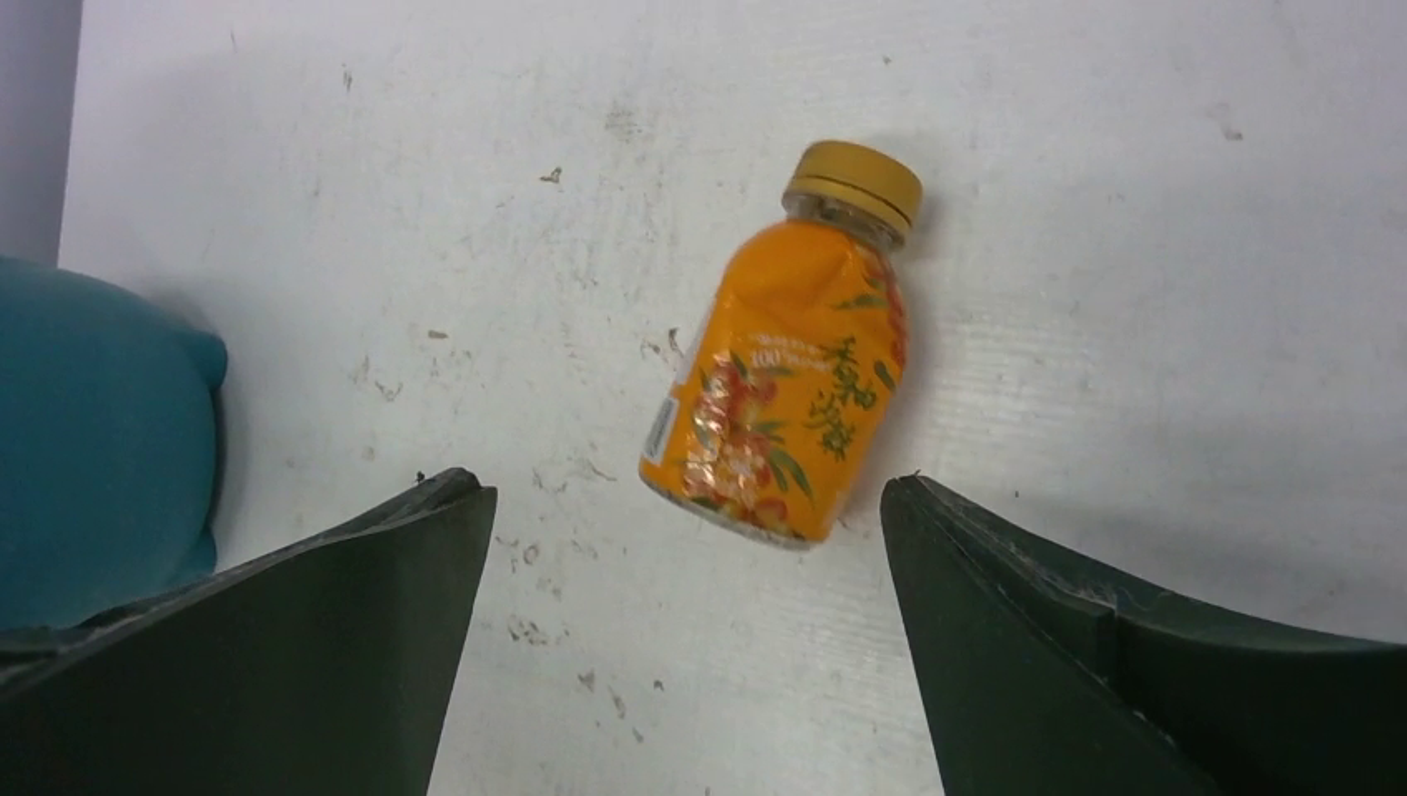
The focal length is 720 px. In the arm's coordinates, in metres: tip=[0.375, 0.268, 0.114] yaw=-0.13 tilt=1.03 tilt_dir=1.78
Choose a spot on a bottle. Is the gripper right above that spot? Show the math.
Bottle: pixel (788, 388)
Spot straight below the gripper: (776, 476)
Gap right in the picture: about 0.003 m
Gap up in the picture: about 0.024 m
Picture right, in the arm's axes = (cos(yaw), sin(yaw)) = (cos(-0.13), sin(-0.13)) = (0.992, -0.130)
Picture up, in the arm's axes = (-sin(yaw), cos(yaw)) = (0.130, 0.992)
Move = gap right * picture right + gap up * picture up = 0.003 * (0.992, -0.130) + 0.024 * (0.130, 0.992) = (0.006, 0.023) m
Target = tip + move = (0.375, 0.268) + (0.006, 0.023) = (0.381, 0.291) m
Length of the move = sqrt(0.006^2 + 0.023^2) = 0.024 m
Lined up (within 0.02 m)? 0.024 >= 0.02, so no
